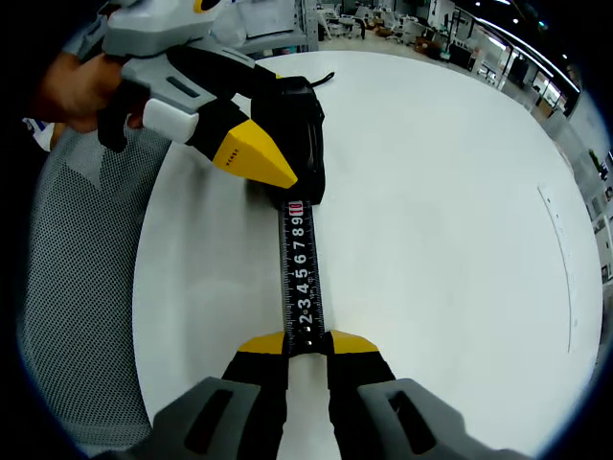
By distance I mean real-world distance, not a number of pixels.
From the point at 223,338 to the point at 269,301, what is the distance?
0.047 meters

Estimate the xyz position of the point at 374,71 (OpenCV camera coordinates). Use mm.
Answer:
(119, -311, 271)

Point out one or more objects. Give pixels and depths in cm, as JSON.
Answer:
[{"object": "blade", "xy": [300, 267], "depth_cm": 12.7}]

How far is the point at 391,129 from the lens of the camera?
196mm

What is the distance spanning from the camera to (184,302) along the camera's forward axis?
0.137m

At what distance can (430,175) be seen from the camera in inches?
6.67

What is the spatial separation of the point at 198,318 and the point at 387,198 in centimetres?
18.3

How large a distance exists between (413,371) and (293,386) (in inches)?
3.38

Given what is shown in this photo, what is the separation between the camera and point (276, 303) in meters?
0.135

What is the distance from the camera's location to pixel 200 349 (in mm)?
122

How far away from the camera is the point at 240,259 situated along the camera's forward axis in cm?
14.9

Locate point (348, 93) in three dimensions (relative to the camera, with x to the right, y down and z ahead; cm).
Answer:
(5.4, -20.5, 23.2)

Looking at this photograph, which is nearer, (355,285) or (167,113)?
(167,113)

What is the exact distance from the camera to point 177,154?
0.679ft

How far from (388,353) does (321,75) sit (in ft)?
1.269

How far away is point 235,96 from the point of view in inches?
10.01

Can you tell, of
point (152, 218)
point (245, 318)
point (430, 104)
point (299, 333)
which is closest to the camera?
point (299, 333)

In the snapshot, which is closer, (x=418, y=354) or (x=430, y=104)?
(x=418, y=354)
